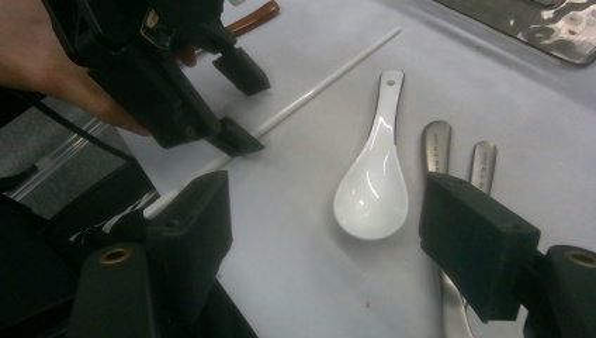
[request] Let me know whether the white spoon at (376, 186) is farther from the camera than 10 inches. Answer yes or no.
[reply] no
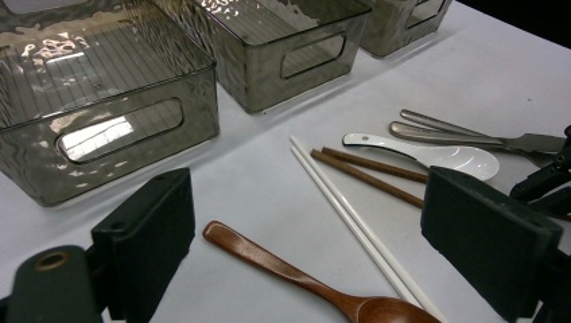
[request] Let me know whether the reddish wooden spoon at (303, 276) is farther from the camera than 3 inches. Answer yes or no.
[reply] yes
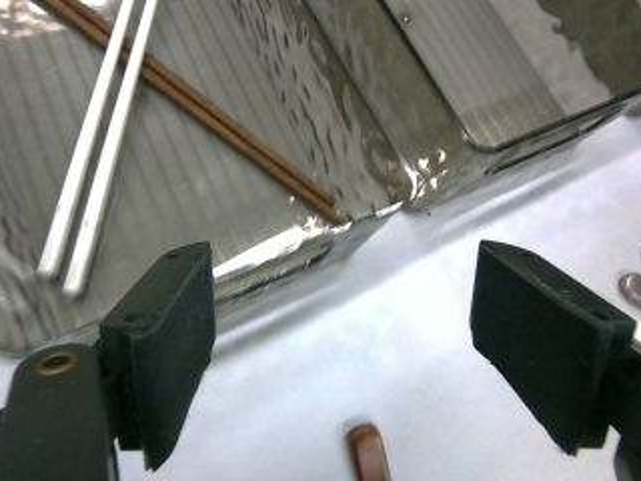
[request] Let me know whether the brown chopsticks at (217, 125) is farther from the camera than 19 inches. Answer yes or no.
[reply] no
